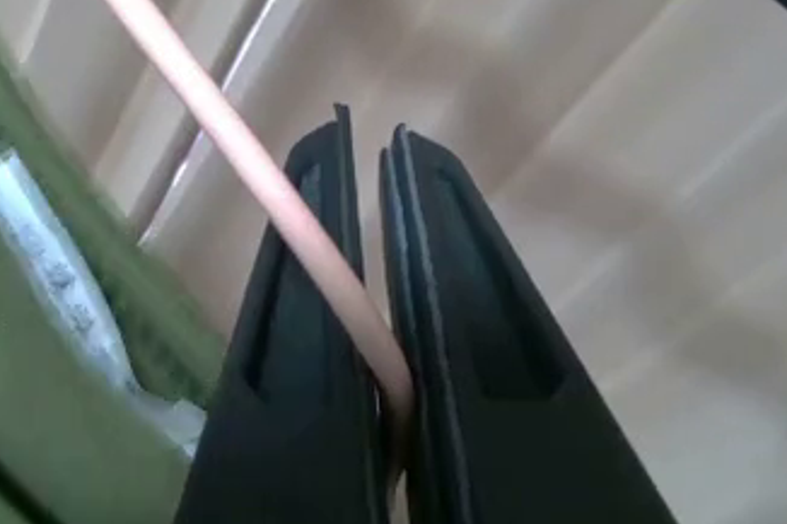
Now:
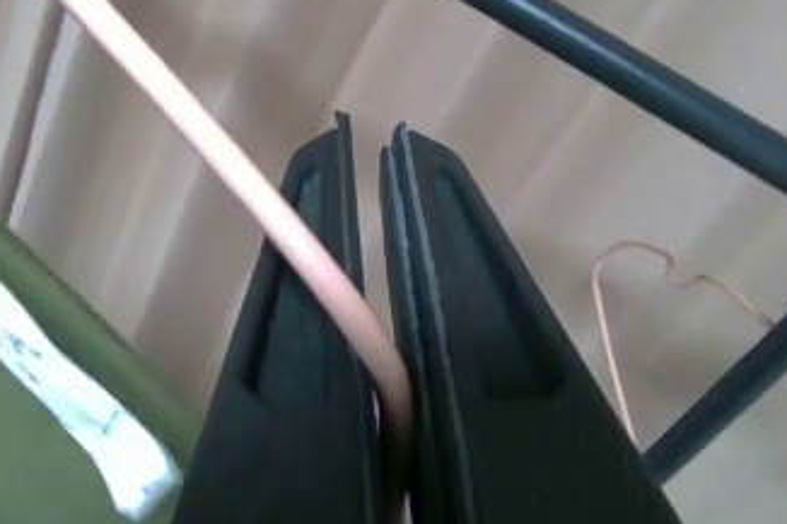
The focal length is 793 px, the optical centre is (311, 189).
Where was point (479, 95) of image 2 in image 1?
[751, 163]
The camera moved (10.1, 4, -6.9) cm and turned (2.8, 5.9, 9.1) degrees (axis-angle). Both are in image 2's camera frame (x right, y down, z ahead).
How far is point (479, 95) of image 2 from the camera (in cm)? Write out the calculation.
In image 1: (751, 163)
Lens distortion: small
With the camera's turn undone = (751, 163) rotated by (-2.8, -5.9, -9.1) degrees = (643, 142)
Parallax in x = 643 - 479 = 164 px
Pixels from centre = 643 - 311 = 332 px
Depth = (focal length * move right - pixels from centre * move ahead) / parallax = (793 * 10.1 - 332 * (-6.9)) / 164 = (8009.3 - (-2290.8)) / 164 = 10300.1 / 164 = 62.8 cm
